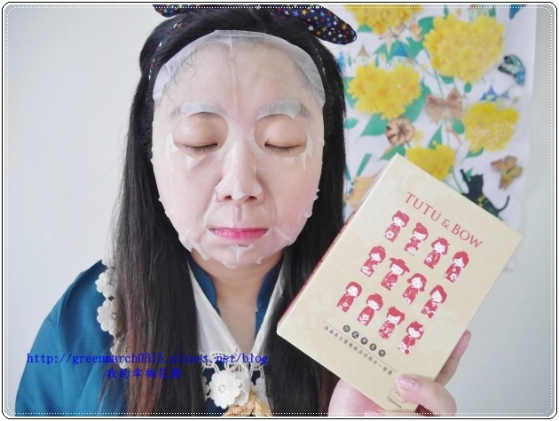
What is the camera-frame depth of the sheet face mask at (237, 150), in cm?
36.0
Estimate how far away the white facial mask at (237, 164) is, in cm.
36.0
